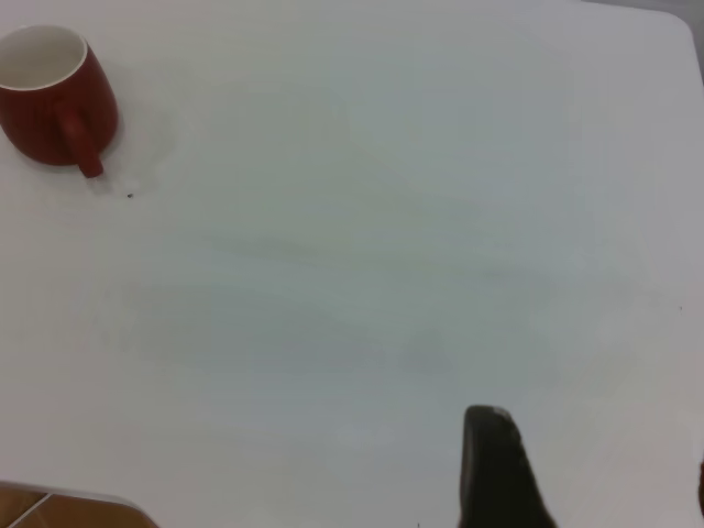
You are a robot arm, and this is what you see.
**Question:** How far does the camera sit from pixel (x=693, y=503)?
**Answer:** 0.442 meters.

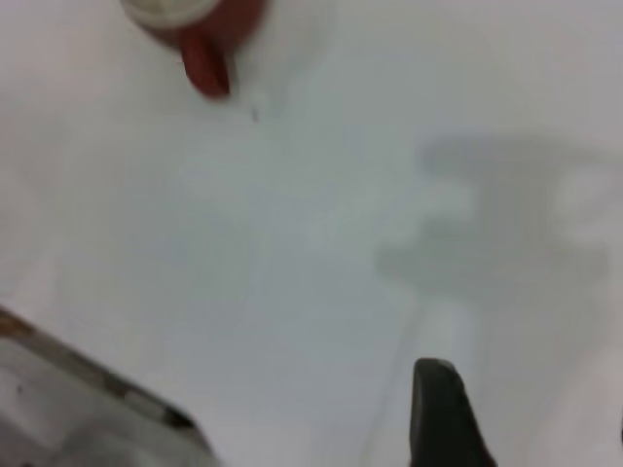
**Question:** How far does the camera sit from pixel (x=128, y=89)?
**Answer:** 0.441 meters.

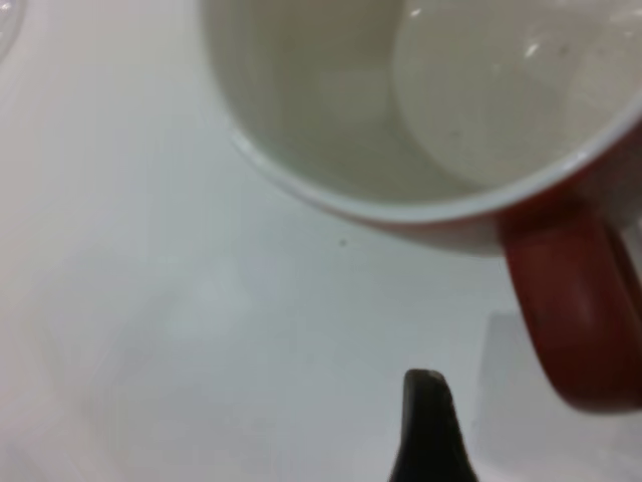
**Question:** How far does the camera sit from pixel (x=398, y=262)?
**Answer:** 0.159 meters.

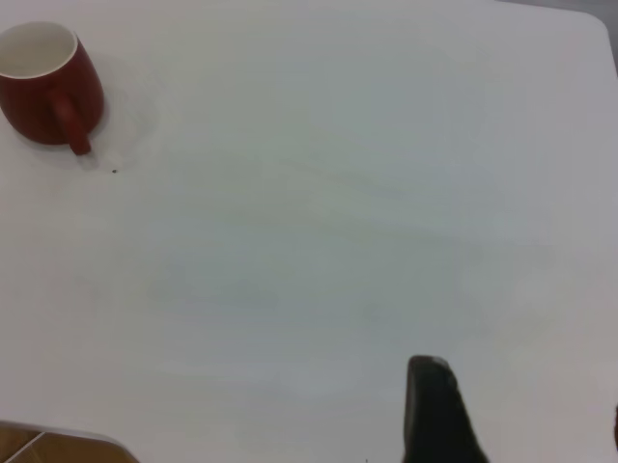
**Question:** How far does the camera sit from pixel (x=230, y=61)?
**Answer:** 0.633 meters.

